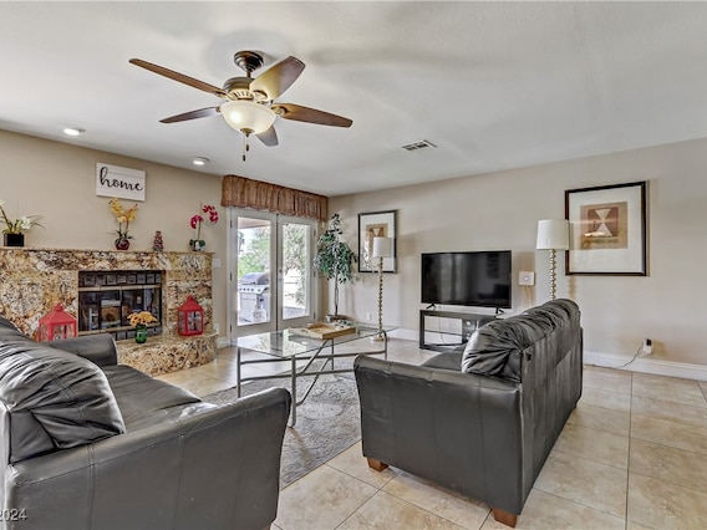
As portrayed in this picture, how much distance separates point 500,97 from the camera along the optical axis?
2.69 metres

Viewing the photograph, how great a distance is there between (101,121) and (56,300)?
177cm

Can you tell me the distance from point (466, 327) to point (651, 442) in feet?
7.95

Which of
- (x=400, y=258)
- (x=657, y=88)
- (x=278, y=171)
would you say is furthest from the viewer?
(x=400, y=258)

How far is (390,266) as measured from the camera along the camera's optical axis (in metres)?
5.72

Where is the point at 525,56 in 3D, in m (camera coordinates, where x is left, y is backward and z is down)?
(-1.02, -2.17, -1.23)

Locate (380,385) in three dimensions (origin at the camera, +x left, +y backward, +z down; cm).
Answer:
(-14, -193, 63)

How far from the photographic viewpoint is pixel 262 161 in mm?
4308

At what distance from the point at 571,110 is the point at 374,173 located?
242 cm

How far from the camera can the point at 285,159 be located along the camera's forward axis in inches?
167

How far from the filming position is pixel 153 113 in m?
2.95

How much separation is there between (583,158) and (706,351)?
2.26 meters

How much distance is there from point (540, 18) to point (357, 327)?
105 inches

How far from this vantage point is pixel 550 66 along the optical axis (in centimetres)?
228

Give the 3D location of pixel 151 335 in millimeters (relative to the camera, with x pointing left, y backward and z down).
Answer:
(2316, -4234, 805)

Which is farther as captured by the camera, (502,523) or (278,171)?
(278,171)

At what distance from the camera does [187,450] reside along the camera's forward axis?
116cm

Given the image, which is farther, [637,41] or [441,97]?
[441,97]

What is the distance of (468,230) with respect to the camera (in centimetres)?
495

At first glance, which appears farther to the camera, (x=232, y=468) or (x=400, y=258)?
(x=400, y=258)

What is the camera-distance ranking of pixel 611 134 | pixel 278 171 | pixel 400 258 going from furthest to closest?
pixel 400 258 → pixel 278 171 → pixel 611 134

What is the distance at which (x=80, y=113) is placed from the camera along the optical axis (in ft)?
9.71

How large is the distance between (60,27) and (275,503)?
99.9 inches
